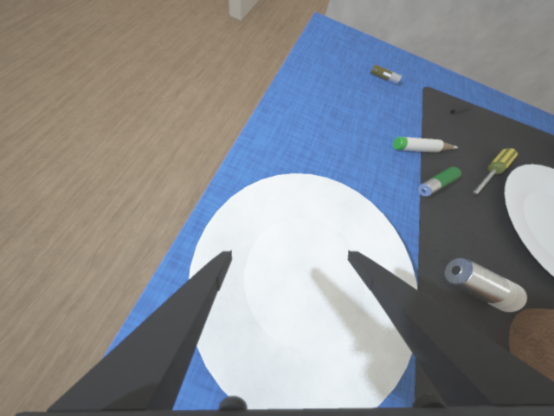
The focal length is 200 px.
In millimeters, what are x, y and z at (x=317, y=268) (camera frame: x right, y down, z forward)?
(42, 63, 212)

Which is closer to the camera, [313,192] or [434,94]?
[313,192]

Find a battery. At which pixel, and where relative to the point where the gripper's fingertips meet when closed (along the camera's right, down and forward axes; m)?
(485, 284), offset (0.205, 0.050, 0.083)

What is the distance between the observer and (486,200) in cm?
29.0

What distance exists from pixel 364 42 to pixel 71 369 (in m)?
1.218

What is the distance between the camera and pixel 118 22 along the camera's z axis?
1.256 m

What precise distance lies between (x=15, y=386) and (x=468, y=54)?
65.90 inches

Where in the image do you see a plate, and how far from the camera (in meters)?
(301,297), 0.199 meters

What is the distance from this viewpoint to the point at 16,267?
28.72 inches

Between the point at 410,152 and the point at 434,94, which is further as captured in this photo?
the point at 434,94

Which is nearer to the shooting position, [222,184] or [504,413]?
[504,413]

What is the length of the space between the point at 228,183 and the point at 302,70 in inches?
9.37

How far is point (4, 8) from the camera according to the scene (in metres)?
1.154

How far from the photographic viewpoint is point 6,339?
2.155ft

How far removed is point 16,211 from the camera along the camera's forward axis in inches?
31.22

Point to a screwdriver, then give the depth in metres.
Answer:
[498, 165], 0.297 metres

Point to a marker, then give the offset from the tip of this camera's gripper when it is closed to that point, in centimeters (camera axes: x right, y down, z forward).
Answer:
(421, 145), offset (19.8, -11.8, 16.4)

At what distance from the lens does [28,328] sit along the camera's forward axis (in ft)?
2.213

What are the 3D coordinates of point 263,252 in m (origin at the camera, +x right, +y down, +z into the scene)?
(-0.014, 0.046, 0.209)

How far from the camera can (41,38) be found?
1118mm

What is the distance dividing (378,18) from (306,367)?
2.732 feet
